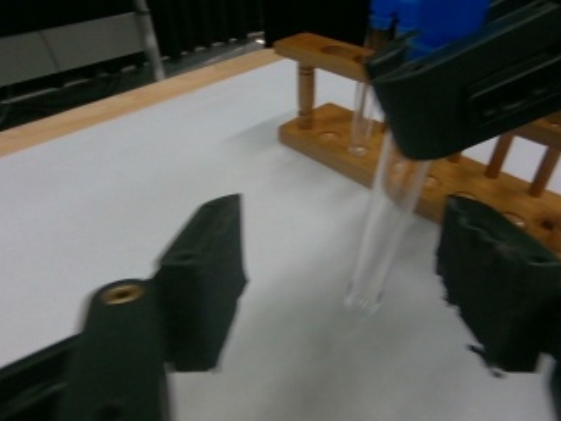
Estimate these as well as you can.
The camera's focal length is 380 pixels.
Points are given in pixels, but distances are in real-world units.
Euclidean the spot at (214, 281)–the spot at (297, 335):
12.7 centimetres.
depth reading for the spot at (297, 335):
19.5 centimetres.
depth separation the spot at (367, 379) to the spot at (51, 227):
9.2 centimetres.
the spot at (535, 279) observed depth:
6.5 centimetres.
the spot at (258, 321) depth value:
20.3 centimetres.
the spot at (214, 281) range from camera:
7.9 centimetres.
